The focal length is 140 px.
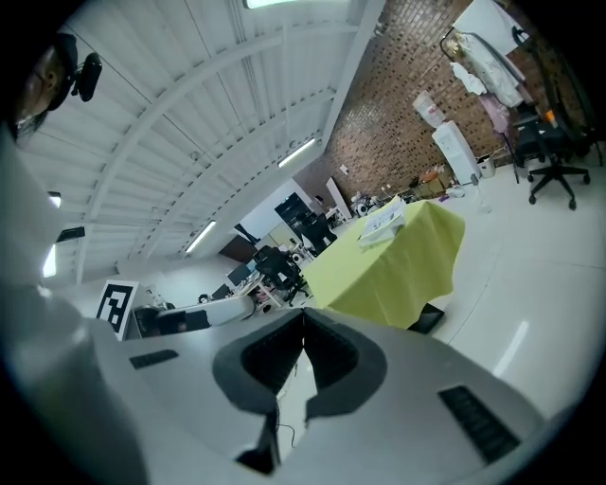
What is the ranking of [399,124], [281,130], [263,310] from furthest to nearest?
[263,310] → [281,130] → [399,124]

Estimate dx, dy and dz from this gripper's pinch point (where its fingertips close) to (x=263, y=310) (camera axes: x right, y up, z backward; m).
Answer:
(-0.990, -1.737, -3.276)

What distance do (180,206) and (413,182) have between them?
440.1 centimetres

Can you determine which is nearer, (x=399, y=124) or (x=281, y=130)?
(x=399, y=124)

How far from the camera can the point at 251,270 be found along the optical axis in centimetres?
345.4

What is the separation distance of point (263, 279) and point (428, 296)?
295.5 centimetres

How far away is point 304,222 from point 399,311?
2.013m

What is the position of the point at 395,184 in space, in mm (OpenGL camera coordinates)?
(2157, 1309, -2862)

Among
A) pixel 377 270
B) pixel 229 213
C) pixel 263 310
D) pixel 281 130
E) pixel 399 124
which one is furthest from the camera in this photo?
pixel 229 213

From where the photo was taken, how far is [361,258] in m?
0.546

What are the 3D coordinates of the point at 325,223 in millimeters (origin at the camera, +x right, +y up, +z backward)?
(386, 297, -2406)

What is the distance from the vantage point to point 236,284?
3.477 m

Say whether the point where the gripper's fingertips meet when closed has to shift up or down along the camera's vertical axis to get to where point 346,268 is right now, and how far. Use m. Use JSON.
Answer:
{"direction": "down", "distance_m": 0.064}

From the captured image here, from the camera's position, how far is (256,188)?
13.895ft

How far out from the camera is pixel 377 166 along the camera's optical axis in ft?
9.822

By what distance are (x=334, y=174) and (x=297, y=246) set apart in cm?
345.8

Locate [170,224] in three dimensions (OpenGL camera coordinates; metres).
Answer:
(-2.822, 0.332, -2.413)

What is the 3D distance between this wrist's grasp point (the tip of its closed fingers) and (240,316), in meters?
0.060

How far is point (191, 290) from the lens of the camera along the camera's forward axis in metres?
3.140

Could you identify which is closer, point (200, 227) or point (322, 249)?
point (322, 249)

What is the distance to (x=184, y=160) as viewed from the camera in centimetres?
171.5

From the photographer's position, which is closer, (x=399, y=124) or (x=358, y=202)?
(x=399, y=124)

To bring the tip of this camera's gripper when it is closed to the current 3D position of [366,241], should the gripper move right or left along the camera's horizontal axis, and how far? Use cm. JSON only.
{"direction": "right", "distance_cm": 27.4}

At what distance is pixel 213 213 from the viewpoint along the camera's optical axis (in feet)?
12.349

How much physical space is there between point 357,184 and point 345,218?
1.415 m

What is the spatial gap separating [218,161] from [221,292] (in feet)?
10.471

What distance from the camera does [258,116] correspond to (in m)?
2.009
